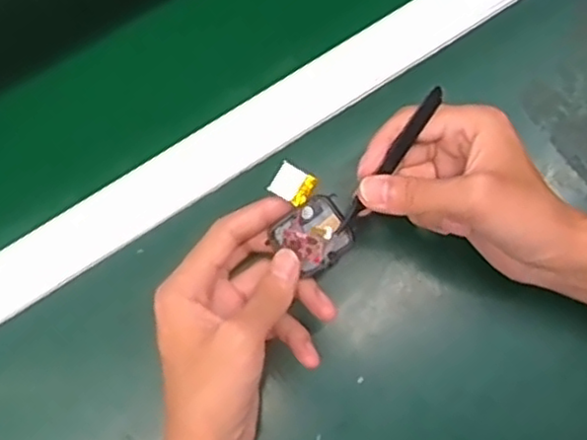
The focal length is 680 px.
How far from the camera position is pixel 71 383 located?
419 millimetres

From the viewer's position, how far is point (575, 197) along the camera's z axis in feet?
1.484

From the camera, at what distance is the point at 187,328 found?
0.354m

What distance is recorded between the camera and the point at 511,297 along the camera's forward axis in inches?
17.21

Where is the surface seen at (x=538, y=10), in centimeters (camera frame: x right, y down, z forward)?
(17.2, -14.7, 47.0)

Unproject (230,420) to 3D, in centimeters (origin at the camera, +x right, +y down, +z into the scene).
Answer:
(-3.2, 10.1, 34.0)

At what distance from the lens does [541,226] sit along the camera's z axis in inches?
14.20

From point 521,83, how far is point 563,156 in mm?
58

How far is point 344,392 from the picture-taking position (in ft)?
1.395

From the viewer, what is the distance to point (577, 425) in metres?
0.421

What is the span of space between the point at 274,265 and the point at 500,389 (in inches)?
6.66

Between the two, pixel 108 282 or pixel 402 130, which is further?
pixel 108 282

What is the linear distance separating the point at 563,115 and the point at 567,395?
189mm

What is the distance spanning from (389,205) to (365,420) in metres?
0.143

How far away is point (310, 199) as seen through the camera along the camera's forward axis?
38.4cm

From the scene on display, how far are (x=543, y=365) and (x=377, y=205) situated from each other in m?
0.161

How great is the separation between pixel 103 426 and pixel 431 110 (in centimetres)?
27.5

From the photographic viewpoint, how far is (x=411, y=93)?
0.469m

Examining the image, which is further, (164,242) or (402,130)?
(164,242)

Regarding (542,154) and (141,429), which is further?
(542,154)

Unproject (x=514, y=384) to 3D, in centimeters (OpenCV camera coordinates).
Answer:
(14.0, 10.4, 42.6)
